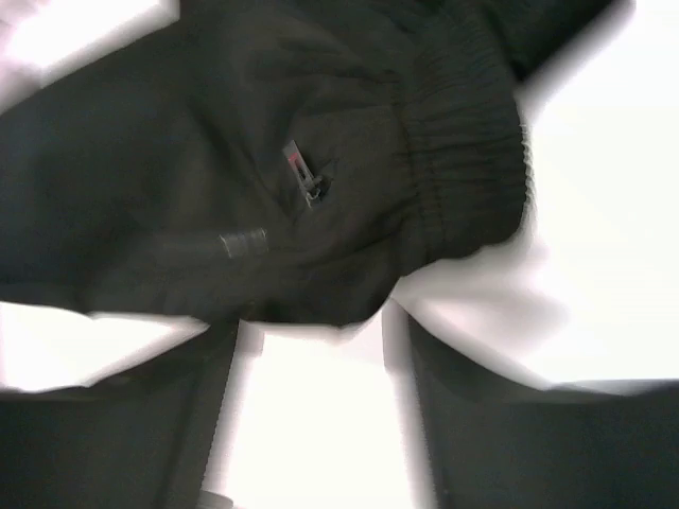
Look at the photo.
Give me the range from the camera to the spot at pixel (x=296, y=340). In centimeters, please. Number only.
34.7

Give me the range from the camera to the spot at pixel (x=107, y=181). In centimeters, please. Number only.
31.9

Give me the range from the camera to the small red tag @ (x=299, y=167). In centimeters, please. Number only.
26.8

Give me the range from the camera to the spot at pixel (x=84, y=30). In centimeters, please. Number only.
45.0

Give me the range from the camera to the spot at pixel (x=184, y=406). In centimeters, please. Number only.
9.9

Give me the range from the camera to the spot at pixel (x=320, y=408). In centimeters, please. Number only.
33.9

